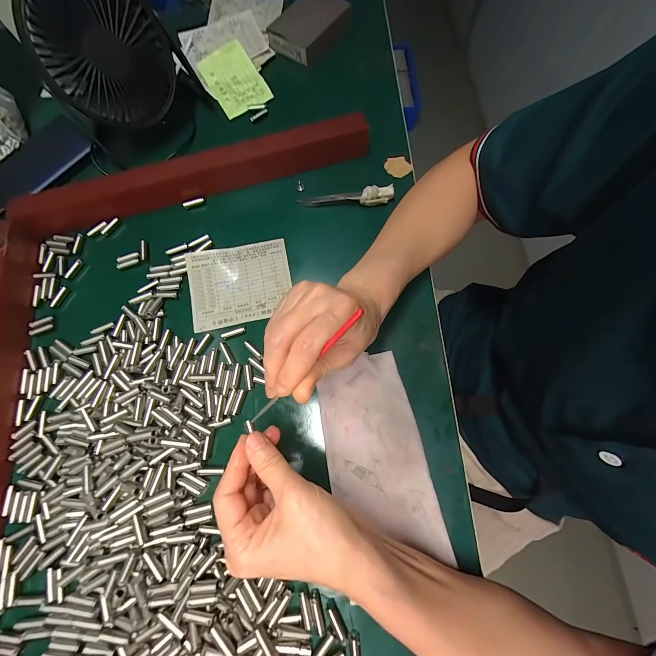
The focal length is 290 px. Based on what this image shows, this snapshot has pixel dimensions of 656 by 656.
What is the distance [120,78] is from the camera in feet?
1.021

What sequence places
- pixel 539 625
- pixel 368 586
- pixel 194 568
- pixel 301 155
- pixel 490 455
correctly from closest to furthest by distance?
1. pixel 368 586
2. pixel 539 625
3. pixel 194 568
4. pixel 301 155
5. pixel 490 455

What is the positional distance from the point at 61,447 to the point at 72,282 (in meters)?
0.175

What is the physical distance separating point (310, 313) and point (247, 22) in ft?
1.565

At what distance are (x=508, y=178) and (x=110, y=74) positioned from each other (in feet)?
1.374

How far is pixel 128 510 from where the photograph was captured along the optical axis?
0.242 metres

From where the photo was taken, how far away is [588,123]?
17.9cm

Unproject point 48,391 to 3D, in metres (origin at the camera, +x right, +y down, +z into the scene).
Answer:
(-0.278, 0.063, 0.286)

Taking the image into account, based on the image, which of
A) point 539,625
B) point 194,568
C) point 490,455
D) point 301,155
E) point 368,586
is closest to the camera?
point 368,586

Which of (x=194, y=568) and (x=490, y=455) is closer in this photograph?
(x=194, y=568)

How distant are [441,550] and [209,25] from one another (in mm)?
676

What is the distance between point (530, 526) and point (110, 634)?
0.489 m

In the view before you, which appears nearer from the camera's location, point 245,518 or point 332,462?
point 245,518

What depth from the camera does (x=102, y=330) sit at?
30.0 cm

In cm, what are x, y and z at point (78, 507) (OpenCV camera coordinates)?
(-21.9, 15.8, 25.2)

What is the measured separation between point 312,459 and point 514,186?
1.016 feet

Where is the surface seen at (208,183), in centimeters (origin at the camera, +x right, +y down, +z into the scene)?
(-13.8, -16.6, 33.0)

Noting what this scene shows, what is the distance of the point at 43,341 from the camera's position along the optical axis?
0.986 feet

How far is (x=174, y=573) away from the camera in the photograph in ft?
0.756

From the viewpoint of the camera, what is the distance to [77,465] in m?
0.259

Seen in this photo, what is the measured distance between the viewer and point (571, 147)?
189 millimetres

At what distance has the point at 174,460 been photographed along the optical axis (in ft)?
0.846

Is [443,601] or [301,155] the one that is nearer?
[443,601]
